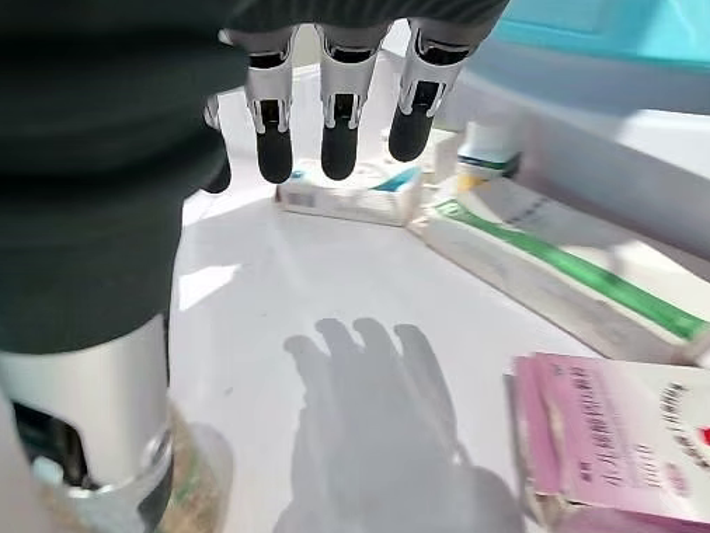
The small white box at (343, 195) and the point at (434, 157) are 0.09 m apart.
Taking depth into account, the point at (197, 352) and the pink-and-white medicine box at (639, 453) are 0.24 m apart.
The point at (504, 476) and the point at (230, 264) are 0.25 m apart.
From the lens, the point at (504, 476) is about 0.21 m away.
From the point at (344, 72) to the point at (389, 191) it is 0.24 m.
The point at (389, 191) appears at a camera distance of 0.37 m.
